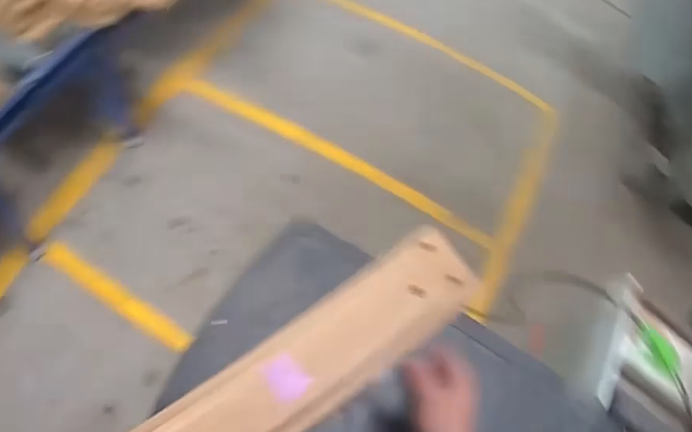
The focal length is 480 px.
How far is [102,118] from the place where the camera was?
4.971ft

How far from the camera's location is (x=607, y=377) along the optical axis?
66.3 cm

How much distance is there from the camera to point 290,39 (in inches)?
65.21

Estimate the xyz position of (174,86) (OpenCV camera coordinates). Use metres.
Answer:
(-0.596, -0.478, 1.610)

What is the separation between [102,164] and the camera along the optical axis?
1.513 m

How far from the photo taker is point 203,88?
1641 mm

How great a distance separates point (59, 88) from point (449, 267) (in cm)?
139.7

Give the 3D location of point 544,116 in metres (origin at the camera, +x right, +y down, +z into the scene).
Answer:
(0.760, -0.389, 1.691)

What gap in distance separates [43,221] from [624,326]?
1643 millimetres

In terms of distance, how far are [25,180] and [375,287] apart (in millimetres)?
1412

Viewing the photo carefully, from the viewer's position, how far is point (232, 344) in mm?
577

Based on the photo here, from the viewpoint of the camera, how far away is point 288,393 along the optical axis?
0.512 meters

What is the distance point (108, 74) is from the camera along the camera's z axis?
152.9cm

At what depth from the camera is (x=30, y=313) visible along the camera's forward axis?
48.04 inches

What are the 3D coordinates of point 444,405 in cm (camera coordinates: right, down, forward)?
(10.9, 19.4, 47.0)

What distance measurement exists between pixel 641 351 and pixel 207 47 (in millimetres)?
1598
